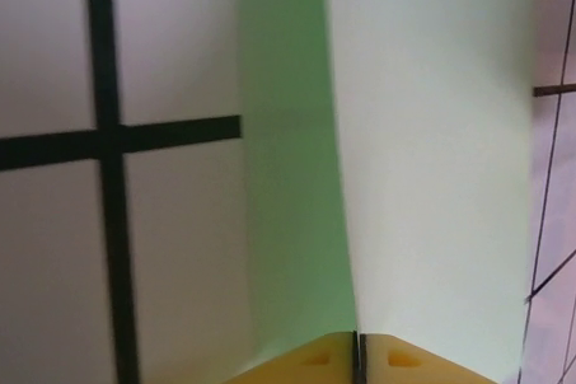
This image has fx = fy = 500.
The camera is 6.8 centimeters above the table.
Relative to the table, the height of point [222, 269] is 0.0 centimeters.
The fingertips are 1.9 centimeters off the table.
